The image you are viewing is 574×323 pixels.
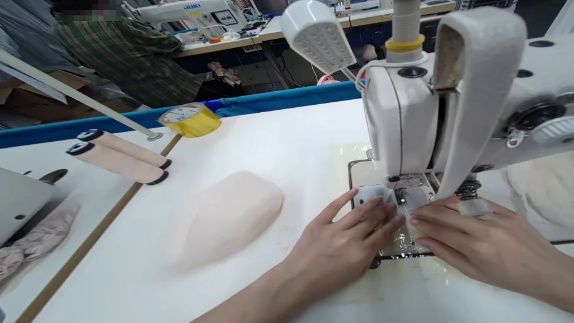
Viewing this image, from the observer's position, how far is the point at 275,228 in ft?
0.938

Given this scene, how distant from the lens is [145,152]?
46.5cm

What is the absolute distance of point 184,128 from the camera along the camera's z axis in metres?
0.532

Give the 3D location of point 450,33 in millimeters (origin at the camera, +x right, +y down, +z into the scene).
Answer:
(51, -56, 49)

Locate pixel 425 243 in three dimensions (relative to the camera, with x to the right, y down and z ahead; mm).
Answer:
(142, 117, 174)

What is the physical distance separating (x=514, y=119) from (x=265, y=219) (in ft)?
0.920

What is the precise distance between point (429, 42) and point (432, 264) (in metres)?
0.265

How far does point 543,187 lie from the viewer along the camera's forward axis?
0.145m

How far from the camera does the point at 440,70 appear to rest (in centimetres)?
5.7

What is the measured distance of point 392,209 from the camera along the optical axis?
22.5 centimetres

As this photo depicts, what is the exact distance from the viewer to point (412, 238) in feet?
0.651

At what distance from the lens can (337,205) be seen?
211mm

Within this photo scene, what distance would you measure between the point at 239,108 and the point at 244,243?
529mm

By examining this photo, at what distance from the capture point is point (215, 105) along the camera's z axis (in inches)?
25.99

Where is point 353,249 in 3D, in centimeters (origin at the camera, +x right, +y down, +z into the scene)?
(6.0, 10.7, 17.2)
